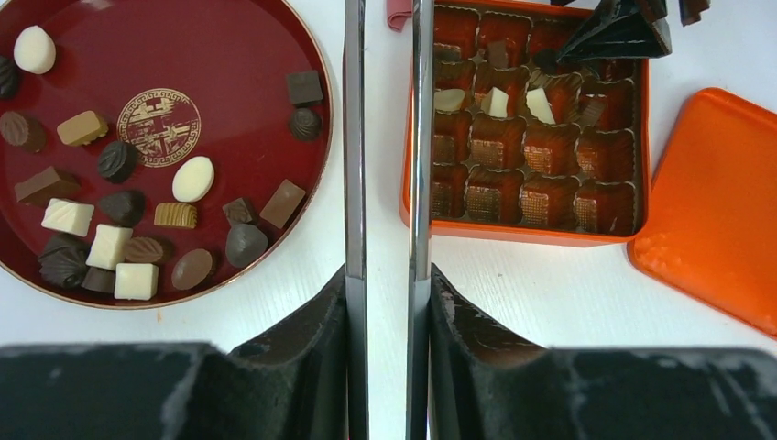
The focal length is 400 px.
Prompt: What side-to-side motion aligns the claw with the round dark-red plate at pixel column 203, row 54 in mm? Answer in a sentence.
Response: For the fingers to line up with the round dark-red plate at pixel column 203, row 54, the hand should shift 164 millimeters left.

Prompt: Horizontally speaking, is the chocolate at pixel column 246, row 240 right of the tool tip?
Response: no

Prompt: How far is the square orange gridded tin at pixel column 538, row 182 from where the fingertips are in mm? Answer in a sentence.
Response: The separation between the fingertips and the square orange gridded tin at pixel column 538, row 182 measures 217 millimeters.

Prompt: Forward gap along the tool axis between gripper tips and the chocolate at pixel column 246, row 240 in mm? Answer in a sentence.
Response: Along the tool axis, the chocolate at pixel column 246, row 240 sits beyond the tool tip by 104 millimeters.

